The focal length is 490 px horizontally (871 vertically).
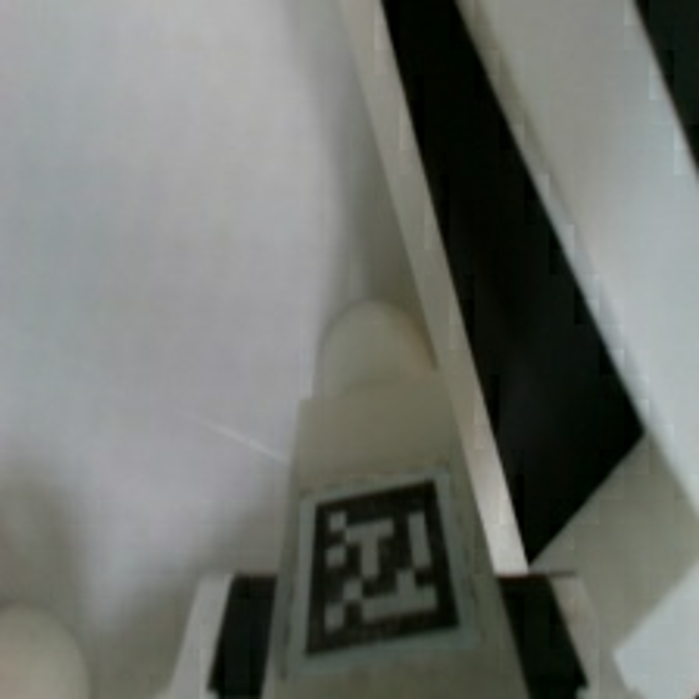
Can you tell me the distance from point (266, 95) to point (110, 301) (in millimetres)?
52

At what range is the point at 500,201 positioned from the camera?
121mm

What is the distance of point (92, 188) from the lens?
123 millimetres

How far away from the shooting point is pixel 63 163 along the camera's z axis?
0.122 m

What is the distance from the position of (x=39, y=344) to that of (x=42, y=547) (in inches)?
1.32

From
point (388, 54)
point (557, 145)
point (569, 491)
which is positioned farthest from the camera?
point (569, 491)

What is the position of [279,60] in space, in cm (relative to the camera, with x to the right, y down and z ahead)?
(-1.8, -3.7, 11.5)

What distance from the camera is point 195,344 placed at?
0.131 m

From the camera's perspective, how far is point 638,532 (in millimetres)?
123

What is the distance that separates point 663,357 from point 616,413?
3.5cm

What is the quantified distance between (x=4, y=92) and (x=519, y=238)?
12.6 centimetres

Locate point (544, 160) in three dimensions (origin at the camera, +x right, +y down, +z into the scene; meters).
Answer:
(0.035, -0.019, 0.092)

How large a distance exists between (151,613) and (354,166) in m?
0.087

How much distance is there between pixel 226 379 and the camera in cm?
12.8

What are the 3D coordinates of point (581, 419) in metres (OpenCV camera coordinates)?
(0.061, 0.011, 0.133)

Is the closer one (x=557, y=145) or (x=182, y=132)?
(x=557, y=145)

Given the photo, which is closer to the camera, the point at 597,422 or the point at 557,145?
the point at 557,145

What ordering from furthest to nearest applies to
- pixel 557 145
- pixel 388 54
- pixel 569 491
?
pixel 569 491 > pixel 388 54 > pixel 557 145

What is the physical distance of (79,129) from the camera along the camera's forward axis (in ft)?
0.394

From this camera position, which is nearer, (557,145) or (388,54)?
(557,145)

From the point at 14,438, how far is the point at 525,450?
13.3 centimetres

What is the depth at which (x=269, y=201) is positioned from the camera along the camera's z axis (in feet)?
0.398

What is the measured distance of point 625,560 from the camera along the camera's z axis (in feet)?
0.403
